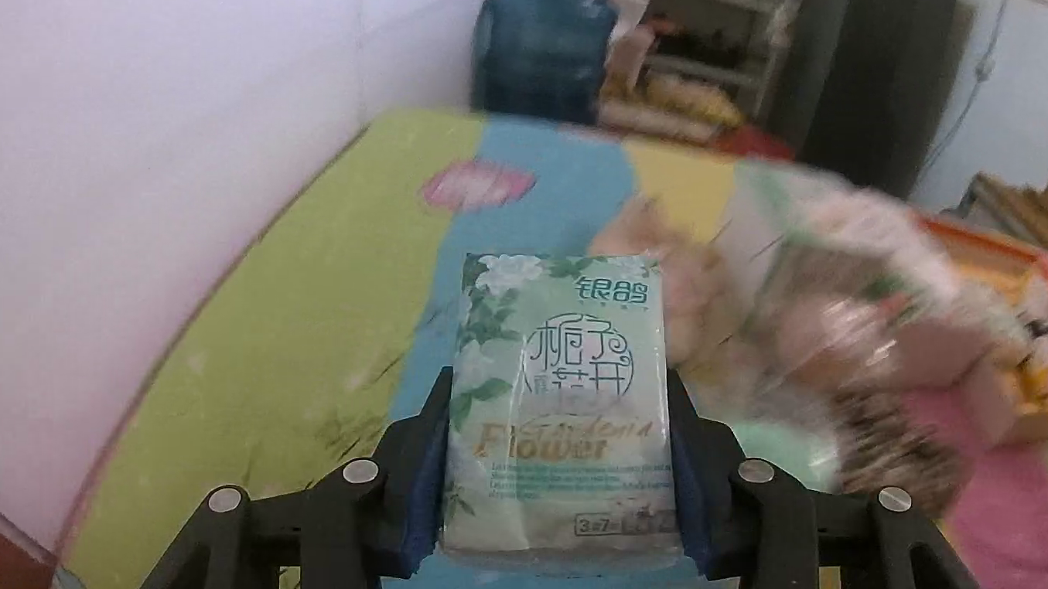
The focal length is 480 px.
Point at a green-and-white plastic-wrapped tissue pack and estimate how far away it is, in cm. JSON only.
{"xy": [557, 482], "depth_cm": 8.5}
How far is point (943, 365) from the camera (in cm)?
20.1
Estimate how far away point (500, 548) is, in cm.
7.8
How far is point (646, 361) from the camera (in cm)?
10.1
